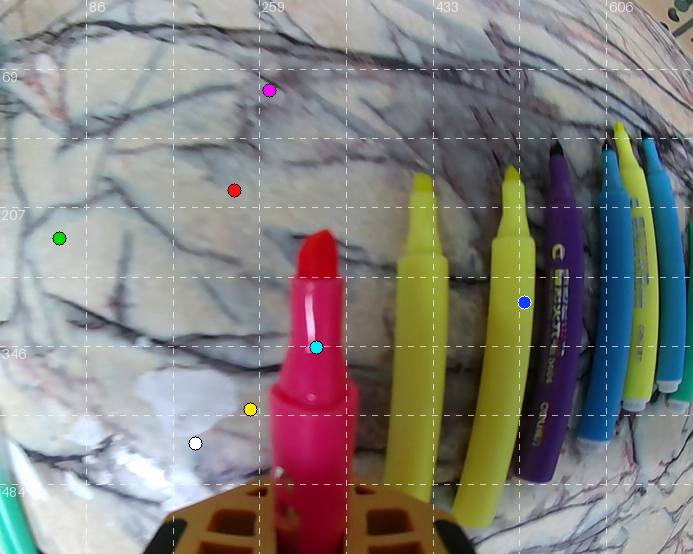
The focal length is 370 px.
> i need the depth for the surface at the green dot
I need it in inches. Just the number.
4.7
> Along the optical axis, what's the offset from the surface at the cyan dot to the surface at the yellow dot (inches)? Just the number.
2.1
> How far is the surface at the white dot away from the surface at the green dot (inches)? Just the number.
3.8
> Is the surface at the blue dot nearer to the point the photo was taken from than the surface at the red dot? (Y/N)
Y.
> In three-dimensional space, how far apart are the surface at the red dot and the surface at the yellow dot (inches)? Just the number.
2.8
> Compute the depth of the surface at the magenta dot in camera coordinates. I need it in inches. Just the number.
4.7
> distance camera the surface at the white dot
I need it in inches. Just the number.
4.2
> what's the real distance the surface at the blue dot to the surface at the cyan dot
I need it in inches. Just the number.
2.8
